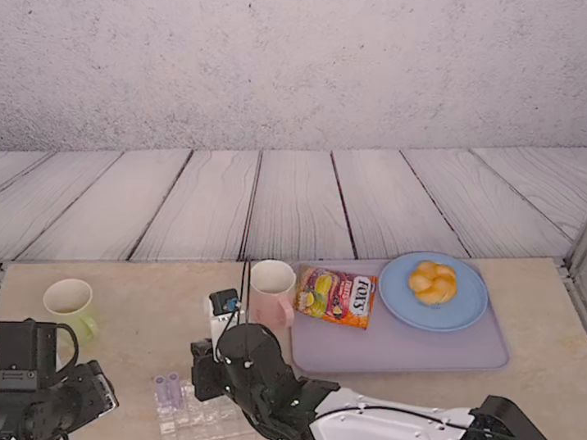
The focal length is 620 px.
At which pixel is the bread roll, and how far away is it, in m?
(433, 283), 1.151 m
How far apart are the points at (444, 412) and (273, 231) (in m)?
0.694
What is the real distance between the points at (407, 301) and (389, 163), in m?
0.254
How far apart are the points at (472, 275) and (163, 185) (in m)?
0.605
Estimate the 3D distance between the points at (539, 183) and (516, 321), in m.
0.255
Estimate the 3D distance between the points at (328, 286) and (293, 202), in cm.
17.0
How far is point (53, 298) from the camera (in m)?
1.061
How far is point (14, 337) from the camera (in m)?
0.627
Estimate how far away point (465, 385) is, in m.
1.052
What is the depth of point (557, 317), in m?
1.158
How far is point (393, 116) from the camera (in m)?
1.033
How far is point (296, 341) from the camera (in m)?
1.104
